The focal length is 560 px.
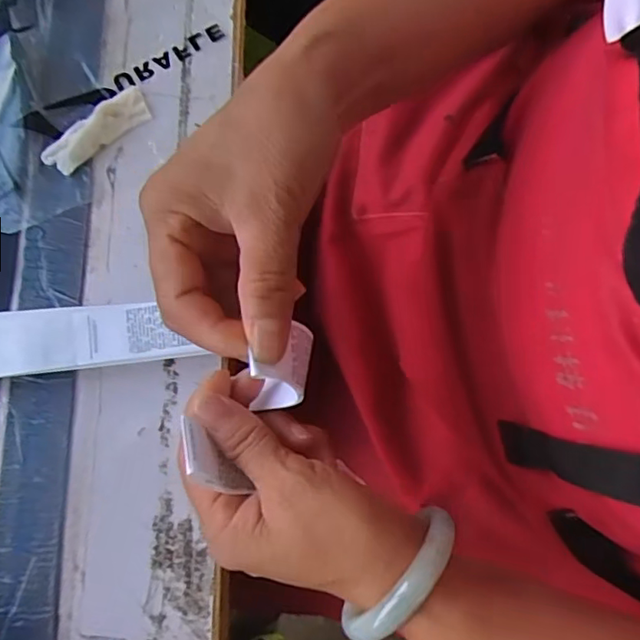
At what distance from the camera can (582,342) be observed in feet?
0.824

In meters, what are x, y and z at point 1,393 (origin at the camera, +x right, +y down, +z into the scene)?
(-0.192, 0.044, 0.335)

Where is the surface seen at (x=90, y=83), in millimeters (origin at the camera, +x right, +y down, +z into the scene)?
(-153, -159, 372)

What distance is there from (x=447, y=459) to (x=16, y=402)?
0.268 metres

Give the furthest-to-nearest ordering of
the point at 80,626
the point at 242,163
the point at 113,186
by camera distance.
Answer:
the point at 113,186, the point at 80,626, the point at 242,163

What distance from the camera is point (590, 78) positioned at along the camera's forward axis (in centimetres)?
24.3

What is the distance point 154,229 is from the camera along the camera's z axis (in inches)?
8.74

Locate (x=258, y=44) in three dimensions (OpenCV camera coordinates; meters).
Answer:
(-0.102, -0.461, 0.930)

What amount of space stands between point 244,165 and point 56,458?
0.727 feet

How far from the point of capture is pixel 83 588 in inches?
12.40

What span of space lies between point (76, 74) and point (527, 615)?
0.412m

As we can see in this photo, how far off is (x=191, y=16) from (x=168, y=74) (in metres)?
0.046

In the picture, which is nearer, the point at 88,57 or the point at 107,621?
the point at 107,621

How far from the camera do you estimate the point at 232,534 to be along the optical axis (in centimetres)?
24.1

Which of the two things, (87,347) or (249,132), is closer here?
(249,132)

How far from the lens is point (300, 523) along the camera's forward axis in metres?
0.230

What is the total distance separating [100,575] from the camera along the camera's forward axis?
0.316 meters

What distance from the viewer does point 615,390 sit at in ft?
0.794

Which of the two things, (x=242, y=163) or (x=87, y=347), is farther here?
(x=87, y=347)

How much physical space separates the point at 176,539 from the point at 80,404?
0.099 metres

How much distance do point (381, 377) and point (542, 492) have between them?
0.397ft

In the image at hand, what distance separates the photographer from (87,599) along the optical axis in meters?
0.314

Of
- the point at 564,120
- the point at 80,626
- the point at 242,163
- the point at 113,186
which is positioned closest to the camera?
the point at 242,163
